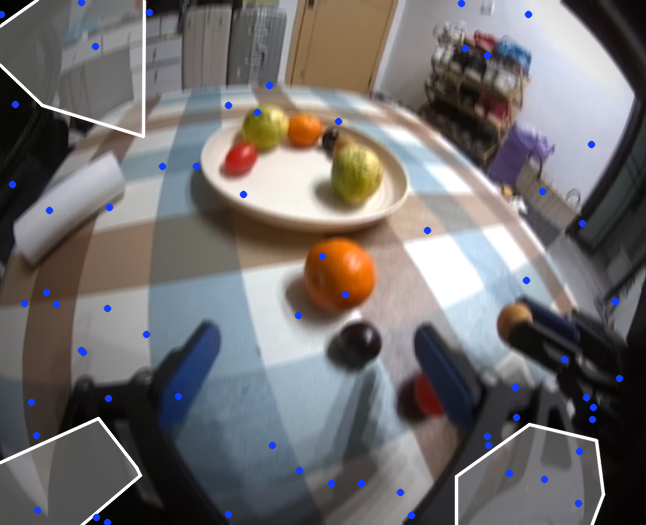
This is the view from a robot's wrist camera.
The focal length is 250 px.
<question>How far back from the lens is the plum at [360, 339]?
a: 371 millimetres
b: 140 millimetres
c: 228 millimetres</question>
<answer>b</answer>
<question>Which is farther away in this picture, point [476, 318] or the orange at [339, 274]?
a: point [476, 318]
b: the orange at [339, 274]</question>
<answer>a</answer>
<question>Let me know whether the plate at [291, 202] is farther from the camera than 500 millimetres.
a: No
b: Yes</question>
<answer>a</answer>
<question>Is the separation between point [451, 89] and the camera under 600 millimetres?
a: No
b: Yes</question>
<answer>a</answer>
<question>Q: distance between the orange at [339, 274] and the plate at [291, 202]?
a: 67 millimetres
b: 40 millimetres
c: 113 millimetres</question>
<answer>c</answer>
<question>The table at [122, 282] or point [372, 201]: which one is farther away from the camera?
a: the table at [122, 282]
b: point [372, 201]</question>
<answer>b</answer>
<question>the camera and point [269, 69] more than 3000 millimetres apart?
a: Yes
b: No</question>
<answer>b</answer>
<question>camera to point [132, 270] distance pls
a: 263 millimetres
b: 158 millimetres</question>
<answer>b</answer>
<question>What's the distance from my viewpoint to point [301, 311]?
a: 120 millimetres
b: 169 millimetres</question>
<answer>b</answer>
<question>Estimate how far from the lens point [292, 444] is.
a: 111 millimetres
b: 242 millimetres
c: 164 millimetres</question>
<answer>a</answer>
